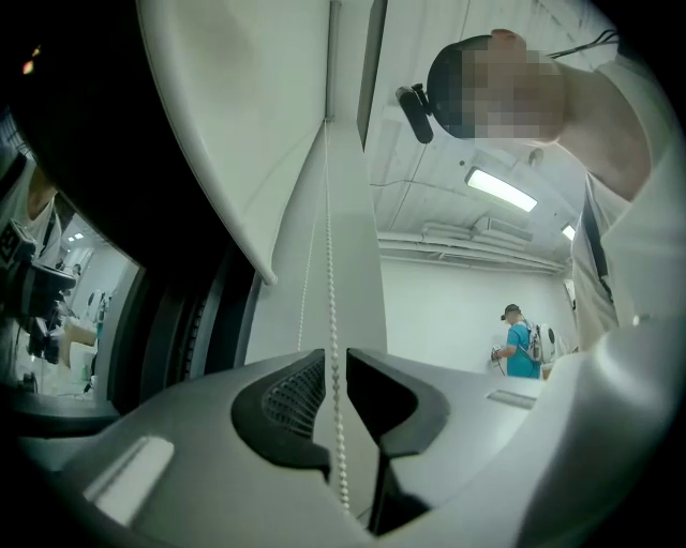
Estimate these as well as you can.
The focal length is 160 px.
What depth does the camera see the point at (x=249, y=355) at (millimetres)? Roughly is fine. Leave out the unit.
222
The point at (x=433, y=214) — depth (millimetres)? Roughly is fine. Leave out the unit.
1911
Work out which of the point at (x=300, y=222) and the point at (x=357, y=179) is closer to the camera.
point at (x=300, y=222)
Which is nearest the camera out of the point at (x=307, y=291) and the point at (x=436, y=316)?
point at (x=307, y=291)
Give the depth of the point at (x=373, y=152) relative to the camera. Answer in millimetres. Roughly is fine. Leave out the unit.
1147
